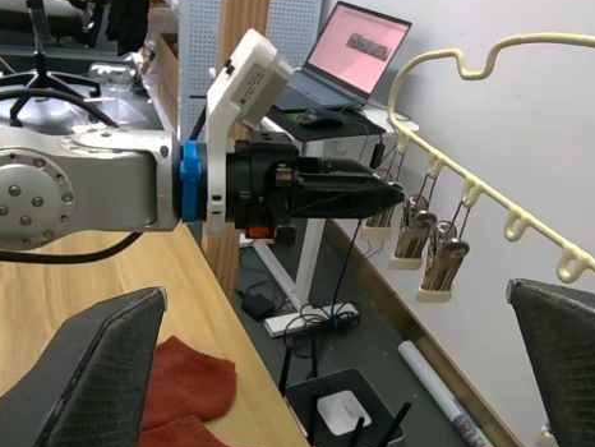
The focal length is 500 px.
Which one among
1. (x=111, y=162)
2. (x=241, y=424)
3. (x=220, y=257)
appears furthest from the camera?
(x=220, y=257)

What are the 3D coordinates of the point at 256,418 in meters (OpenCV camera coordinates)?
(-0.036, 0.169, 0.424)

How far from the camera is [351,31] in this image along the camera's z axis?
1.530 metres

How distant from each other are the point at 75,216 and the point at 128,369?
0.704ft

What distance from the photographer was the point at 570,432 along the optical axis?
83 millimetres

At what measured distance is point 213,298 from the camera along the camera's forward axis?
55.2 cm

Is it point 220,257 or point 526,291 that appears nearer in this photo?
point 526,291

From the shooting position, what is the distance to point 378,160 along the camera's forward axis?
1.254 m

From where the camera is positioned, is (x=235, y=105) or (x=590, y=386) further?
(x=235, y=105)

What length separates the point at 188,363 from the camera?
0.455 meters

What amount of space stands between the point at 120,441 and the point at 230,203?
0.761 feet

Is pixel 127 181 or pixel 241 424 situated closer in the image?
pixel 127 181

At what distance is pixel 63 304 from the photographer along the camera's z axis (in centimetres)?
50.4

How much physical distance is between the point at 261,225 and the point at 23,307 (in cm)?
31.7

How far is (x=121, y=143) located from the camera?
277 millimetres

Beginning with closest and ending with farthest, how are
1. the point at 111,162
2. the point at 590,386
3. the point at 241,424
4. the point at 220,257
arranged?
the point at 590,386 < the point at 111,162 < the point at 241,424 < the point at 220,257

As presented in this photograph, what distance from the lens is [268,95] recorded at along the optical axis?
0.289m

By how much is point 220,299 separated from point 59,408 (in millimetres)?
498

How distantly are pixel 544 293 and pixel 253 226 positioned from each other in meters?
0.237

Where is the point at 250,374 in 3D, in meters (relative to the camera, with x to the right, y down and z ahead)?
(-0.044, 0.144, 0.466)

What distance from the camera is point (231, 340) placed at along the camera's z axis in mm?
501

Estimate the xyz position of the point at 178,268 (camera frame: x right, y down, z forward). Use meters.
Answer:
(-0.141, 0.054, 0.587)

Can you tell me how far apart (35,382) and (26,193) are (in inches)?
8.35
